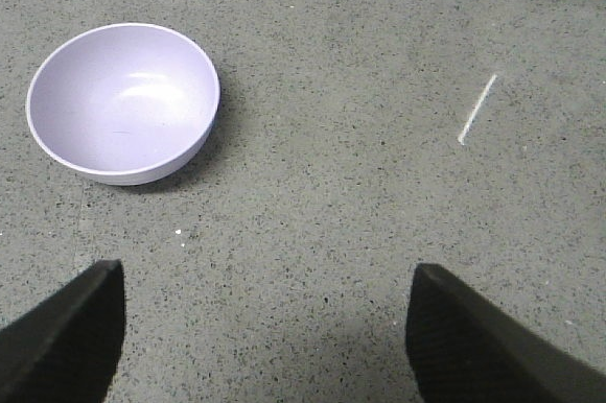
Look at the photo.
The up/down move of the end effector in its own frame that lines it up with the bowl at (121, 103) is 3 centimeters down.
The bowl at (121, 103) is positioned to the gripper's left.
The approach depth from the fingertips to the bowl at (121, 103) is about 31 centimeters.
